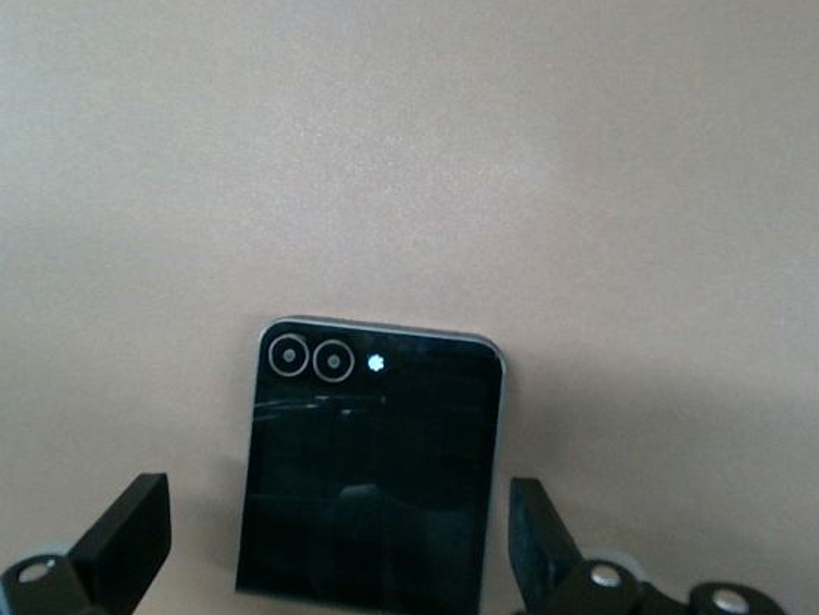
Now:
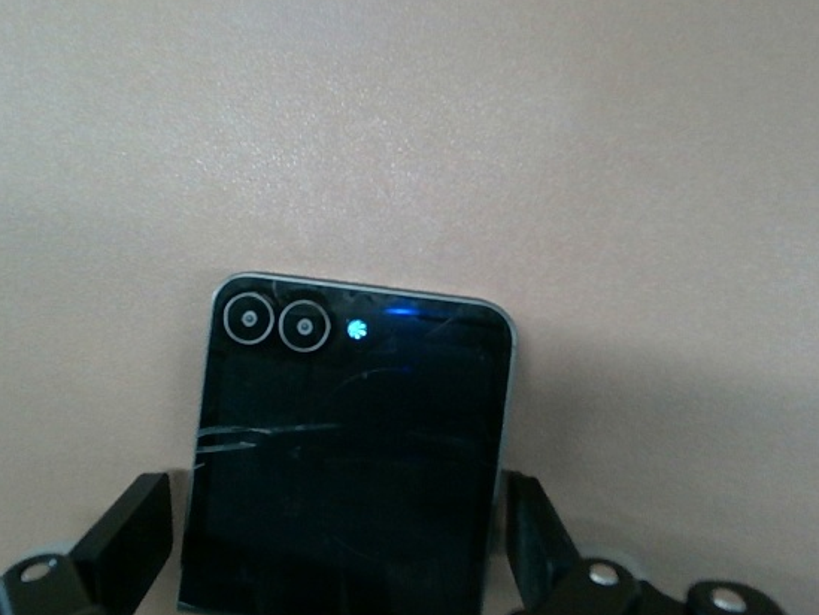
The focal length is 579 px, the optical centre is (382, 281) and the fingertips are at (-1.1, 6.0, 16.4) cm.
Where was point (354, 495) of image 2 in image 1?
[376, 497]
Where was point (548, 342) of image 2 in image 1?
[537, 368]
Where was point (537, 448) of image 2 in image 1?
[535, 449]
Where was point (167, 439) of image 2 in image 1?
[220, 453]
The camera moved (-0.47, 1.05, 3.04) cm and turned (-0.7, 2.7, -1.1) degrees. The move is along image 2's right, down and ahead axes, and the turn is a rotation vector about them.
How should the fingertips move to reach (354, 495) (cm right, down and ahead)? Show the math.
Same point in image 1: (376, 497)
Lens distortion: small
Without the rotation = (376, 497) rotated by (0.7, -2.7, 1.1) degrees = (345, 489)
Parallax in x = 345 - 354 = -9 px, too small to triangulate
Estimated depth ~ 13.9 cm
Right of the camera = (x - centre x) * depth / focal length = (354 - 382) * 13.9 / 579 = -0.7 cm
Down from the camera = (y - centre y) * depth / focal length = (495 - 281) * 13.9 / 579 = 5.1 cm
From the fingertips = (right, down, depth) - fingertips = (-0.7, 5.1, 13.9) - (-1.1, 6.0, 16.4) = (0.4, -0.9, -2.5) cm
Between the fingers? maybe
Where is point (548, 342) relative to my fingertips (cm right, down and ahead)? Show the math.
Same point in image 1: (537, 368)
Lens distortion: small
Without the rotation = (537, 368) rotated by (0.7, -2.7, 1.1) degrees = (506, 362)
Parallax in x = 506 - 548 = -42 px
Pixels from centre = 506 - 382 = 124 px
Depth = (focal length * move right - pixels from centre * move ahead) / parallax = (579 * (-0.47) - 124 * 3.04) / (-42) = (-272.13 - 376.96) / (-42) = -649.09 / (-42) = 15.5 cm
Right of the camera = (x - centre x) * depth / focal length = (548 - 382) * 15.5 / 579 = 4.4 cm
Down from the camera = (y - centre y) * depth / focal length = (342 - 281) * 15.5 / 579 = 1.6 cm
From the fingertips = (right, down, depth) - fingertips = (4.4, 1.6, 15.5) - (-1.1, 6.0, 16.4) = (5.5, -4.4, -0.9) cm
Between the fingers? no
